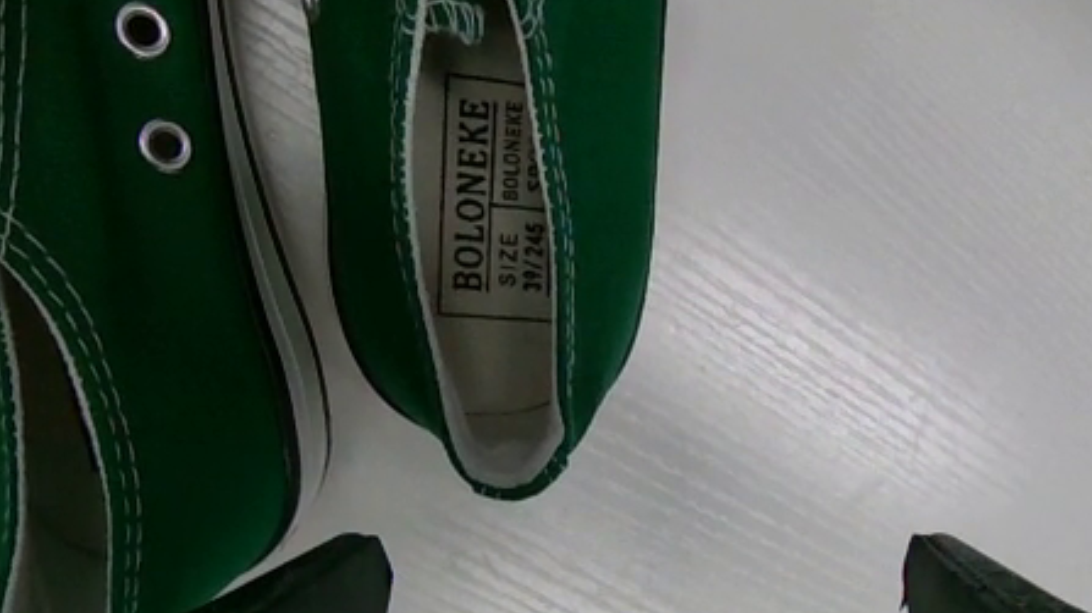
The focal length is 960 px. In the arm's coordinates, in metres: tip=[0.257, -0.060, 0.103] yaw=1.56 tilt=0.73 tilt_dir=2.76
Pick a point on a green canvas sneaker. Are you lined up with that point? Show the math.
Green canvas sneaker: pixel (106, 335)
Where the gripper would land if lowered vertically: (539, 434)
Error right in the image ≈ -0.077 m
Error up in the image ≈ 0.034 m
Image right, in the arm's axes = (cos(yaw), sin(yaw)) = (cos(1.56), sin(1.56)) = (0.011, 1.000)
Image up, in the arm's axes = (-sin(yaw), cos(yaw)) = (-1.000, 0.011)
Move = error right × image right + error up × image up = -0.077 × (0.011, 1.000) + 0.034 × (-1.000, 0.011) = (-0.035, -0.077) m
New position = tip + move = (0.257, -0.060) + (-0.035, -0.077) = (0.222, -0.137) m
Distance to move = √((-0.035)² + (-0.077)²) = 0.085 m
Lined up (within 0.02 m)? 0.085 ≥ 0.02, so no
